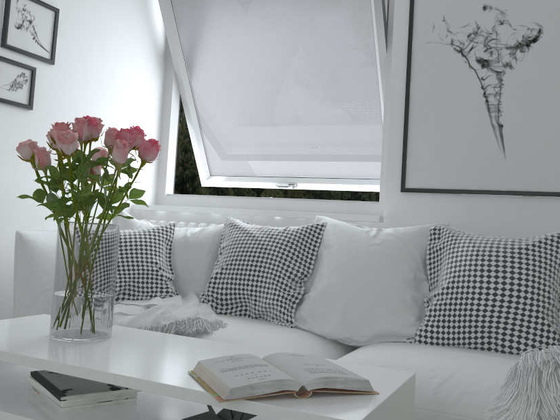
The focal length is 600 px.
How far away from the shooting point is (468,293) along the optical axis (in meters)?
2.11

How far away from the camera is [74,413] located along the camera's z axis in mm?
1431

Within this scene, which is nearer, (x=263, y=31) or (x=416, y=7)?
(x=416, y=7)

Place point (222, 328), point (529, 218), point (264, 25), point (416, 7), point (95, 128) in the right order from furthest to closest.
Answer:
point (264, 25) > point (416, 7) > point (529, 218) > point (222, 328) > point (95, 128)

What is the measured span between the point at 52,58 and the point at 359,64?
4.98 feet

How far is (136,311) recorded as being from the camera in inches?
92.2

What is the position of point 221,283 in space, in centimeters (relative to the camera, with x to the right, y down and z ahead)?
(-25, 31, 258)

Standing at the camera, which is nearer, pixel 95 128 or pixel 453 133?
pixel 95 128

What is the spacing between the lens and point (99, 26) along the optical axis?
309 cm

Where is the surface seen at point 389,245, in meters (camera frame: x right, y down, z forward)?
(0.43, 0.14, 2.38)

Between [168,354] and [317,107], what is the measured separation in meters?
2.14

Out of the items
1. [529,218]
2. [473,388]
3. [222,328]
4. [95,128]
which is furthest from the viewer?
[529,218]

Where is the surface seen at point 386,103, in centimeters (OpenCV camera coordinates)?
(53, -54, 302)

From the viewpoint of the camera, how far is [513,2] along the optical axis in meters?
2.65

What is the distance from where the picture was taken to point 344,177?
11.5 ft

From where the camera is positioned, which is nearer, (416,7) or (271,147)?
(416,7)

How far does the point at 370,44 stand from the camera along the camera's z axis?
3081mm

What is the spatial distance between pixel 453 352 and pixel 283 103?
1.89 meters

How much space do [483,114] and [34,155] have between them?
6.29ft

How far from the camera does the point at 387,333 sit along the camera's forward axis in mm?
2213

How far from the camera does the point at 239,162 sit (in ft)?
12.3

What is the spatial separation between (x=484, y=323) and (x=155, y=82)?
7.69ft

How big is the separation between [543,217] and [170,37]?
88.0 inches
